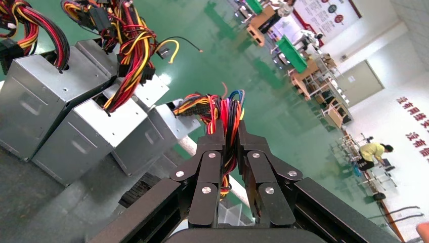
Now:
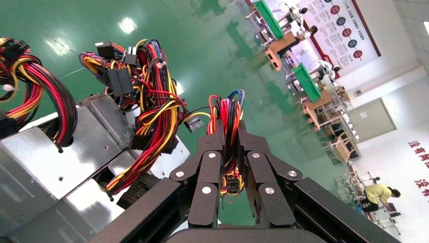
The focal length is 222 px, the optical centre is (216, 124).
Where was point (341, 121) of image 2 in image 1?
[330, 88]
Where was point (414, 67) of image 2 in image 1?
[394, 24]
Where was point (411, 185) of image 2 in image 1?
[402, 139]
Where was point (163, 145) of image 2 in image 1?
[140, 67]
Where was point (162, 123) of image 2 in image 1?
[138, 52]
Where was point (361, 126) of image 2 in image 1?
[350, 90]
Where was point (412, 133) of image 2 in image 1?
[400, 90]
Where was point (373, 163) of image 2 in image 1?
[365, 124]
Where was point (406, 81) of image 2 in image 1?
[388, 39]
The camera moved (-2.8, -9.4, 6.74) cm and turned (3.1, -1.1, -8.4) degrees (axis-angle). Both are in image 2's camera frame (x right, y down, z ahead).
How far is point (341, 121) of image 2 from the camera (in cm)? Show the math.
Same point in image 1: (330, 88)
Lens distortion: small
Without the rotation = (330, 88) rotated by (-3.1, 1.1, 8.4) degrees = (338, 117)
Shift in y = 117 − 121 = -4 px, too small to triangulate
Estimated depth ≈ 520.5 cm
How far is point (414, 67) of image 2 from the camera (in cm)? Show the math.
Same point in image 1: (394, 24)
Lens distortion: small
Without the rotation = (394, 24) rotated by (-3.1, 1.1, 8.4) degrees = (409, 64)
Shift in x = 409 − 414 = -5 px, too small to triangulate
Estimated depth ≈ 496.2 cm
